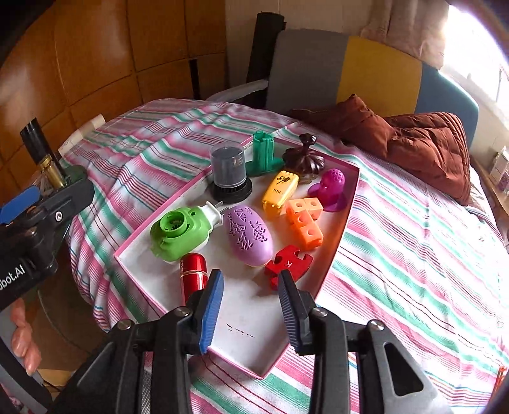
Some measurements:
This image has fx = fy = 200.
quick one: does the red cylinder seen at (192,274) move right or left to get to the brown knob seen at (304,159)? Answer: Right
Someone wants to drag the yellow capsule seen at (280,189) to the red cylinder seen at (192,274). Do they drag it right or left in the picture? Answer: Left
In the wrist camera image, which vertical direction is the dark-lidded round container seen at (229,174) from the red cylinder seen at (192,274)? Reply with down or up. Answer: Up
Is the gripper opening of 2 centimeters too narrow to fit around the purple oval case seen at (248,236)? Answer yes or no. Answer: Yes
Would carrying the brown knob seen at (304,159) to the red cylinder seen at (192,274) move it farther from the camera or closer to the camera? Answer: Closer
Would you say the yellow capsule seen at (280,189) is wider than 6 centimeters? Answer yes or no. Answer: No
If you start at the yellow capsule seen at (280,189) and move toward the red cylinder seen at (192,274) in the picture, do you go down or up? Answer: Down
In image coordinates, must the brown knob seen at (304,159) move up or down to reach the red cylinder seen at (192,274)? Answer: Down
